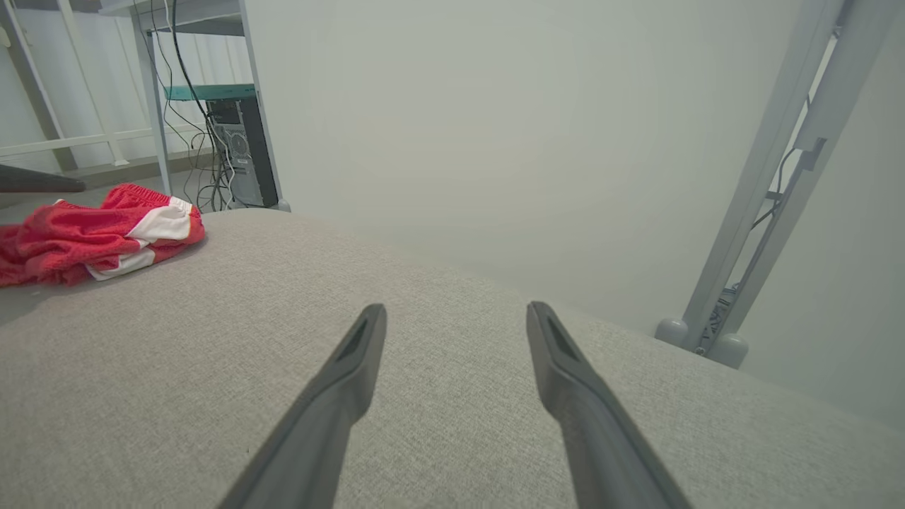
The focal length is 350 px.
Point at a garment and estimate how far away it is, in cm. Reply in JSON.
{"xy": [92, 233], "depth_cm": 28.6}
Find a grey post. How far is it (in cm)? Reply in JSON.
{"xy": [763, 183], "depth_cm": 39.9}
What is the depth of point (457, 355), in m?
0.224
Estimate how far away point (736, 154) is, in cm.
40.2
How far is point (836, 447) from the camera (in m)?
0.177
